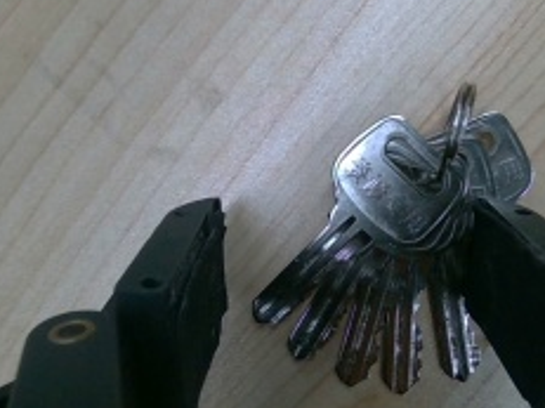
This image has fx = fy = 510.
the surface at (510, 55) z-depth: 106 mm
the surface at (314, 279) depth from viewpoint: 109 mm
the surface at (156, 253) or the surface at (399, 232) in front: the surface at (156, 253)
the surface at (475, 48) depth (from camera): 107 mm
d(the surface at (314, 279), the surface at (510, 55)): 63 mm
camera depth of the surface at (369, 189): 107 mm
